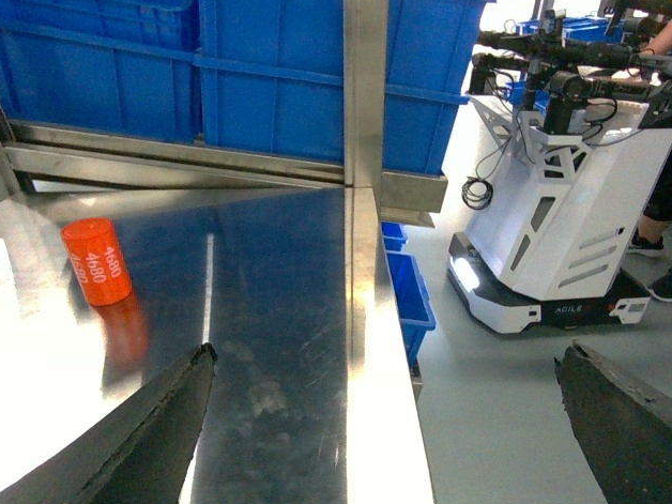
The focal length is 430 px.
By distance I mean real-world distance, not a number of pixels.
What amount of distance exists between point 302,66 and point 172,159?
0.279 meters

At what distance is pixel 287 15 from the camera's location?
2.259ft

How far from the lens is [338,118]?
2.514 feet

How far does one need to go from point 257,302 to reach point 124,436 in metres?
0.394

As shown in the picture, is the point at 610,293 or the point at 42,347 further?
the point at 610,293

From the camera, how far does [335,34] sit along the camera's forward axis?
0.699 meters

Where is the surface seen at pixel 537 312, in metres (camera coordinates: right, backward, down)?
(0.710, -1.491, 0.216)

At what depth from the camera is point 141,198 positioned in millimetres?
714

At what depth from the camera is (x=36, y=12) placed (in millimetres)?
735

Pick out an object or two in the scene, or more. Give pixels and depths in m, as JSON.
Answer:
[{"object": "capacitor", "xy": [94, 262], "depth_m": 0.431}]

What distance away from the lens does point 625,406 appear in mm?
76

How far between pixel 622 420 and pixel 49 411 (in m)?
0.390

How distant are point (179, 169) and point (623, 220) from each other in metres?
1.361

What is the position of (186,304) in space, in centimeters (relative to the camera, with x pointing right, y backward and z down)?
(-15.9, -45.9, 5.6)

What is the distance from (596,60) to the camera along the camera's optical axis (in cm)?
105.3

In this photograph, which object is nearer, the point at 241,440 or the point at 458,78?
the point at 241,440

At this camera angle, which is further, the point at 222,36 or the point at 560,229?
the point at 560,229

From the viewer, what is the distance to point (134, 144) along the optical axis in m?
0.759
